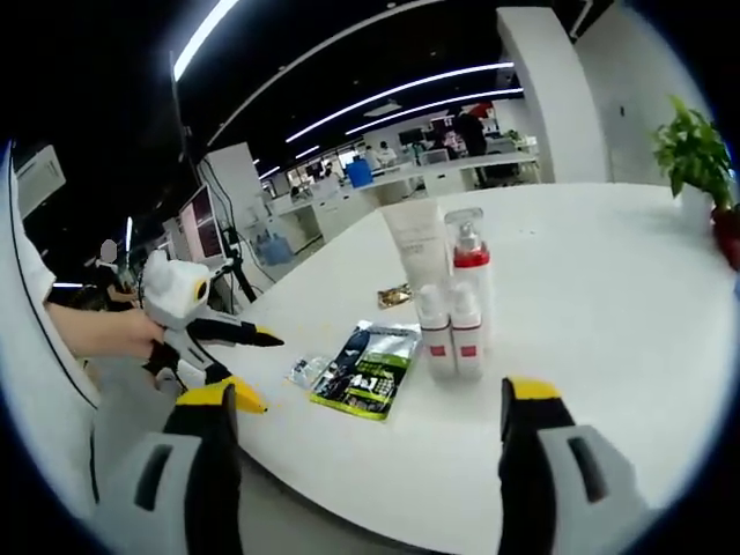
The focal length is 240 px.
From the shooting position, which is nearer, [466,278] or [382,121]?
[466,278]

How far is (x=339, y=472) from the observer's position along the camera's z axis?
177 millimetres

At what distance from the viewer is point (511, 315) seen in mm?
291

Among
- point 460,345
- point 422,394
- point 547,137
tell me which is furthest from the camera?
point 547,137

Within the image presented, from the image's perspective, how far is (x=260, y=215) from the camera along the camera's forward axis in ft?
12.780

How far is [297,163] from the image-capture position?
524.3 cm

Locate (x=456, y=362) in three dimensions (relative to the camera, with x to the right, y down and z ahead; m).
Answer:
(0.090, 0.089, 0.227)

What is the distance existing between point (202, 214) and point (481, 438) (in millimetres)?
818

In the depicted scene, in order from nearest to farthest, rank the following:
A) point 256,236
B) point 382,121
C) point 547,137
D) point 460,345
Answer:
point 460,345 → point 547,137 → point 256,236 → point 382,121

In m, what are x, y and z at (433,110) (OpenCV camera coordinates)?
(1.494, -3.821, 4.515)

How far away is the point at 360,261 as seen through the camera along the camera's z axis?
64.2cm

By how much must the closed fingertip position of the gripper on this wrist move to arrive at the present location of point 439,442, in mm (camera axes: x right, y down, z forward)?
(55, 100, 52)

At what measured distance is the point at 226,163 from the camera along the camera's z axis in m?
3.697

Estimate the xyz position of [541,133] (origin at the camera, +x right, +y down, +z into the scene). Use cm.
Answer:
(183.8, -151.0, 174.3)

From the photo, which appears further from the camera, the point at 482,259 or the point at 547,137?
the point at 547,137

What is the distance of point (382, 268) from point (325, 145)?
5.676 metres

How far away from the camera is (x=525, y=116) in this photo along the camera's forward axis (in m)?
3.711

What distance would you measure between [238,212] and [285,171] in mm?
1932

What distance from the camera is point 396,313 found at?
0.389 meters

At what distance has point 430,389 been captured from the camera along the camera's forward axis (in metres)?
0.241

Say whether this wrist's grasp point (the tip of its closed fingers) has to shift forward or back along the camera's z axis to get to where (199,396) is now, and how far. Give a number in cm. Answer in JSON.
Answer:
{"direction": "back", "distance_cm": 4.8}

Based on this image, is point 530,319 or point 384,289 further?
point 384,289

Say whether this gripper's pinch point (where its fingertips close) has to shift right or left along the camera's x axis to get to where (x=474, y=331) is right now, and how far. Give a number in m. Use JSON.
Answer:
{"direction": "right", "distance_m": 0.084}

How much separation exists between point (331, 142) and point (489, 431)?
6085 millimetres

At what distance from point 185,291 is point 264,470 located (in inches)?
8.40

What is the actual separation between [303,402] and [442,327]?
7.95 inches

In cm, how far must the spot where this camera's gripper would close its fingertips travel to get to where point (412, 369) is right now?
16.6
